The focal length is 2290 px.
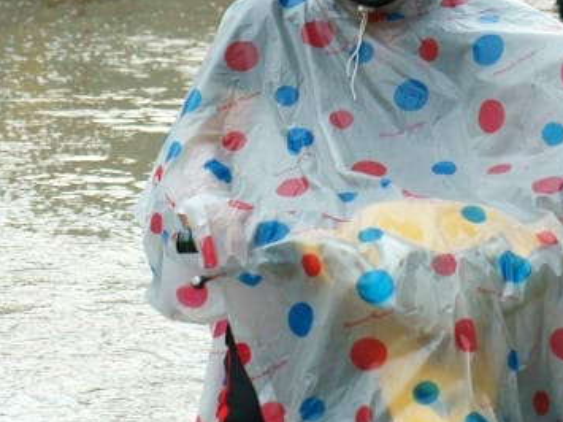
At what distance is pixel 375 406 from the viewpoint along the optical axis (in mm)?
2922

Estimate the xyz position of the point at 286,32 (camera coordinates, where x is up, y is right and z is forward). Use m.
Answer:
(0.26, 0.01, 3.38)

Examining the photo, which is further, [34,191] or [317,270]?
[34,191]

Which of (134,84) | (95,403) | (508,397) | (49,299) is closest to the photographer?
(508,397)

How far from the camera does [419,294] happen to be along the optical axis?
2921 mm

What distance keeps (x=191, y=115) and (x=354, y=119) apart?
0.24m

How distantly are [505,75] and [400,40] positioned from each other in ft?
0.54

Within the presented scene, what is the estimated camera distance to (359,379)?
297cm

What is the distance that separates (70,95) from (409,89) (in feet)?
19.5

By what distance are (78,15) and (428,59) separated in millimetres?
9247

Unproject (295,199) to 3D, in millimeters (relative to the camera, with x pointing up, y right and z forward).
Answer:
(16, 20, 3161)

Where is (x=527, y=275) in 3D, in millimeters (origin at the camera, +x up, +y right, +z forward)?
(-84, 323, 3004)

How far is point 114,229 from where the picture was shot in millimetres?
6433

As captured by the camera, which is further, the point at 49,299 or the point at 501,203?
the point at 49,299

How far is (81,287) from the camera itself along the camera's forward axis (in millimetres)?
5722

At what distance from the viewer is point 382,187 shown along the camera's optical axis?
3.19 m

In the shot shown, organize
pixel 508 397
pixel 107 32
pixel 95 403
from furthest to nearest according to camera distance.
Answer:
1. pixel 107 32
2. pixel 95 403
3. pixel 508 397

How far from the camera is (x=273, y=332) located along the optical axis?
305 cm

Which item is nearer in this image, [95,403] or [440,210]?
[440,210]

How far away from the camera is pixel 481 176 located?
321 cm

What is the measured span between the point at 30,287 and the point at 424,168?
2.62m

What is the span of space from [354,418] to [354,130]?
509 mm

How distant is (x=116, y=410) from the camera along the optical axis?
4.66m
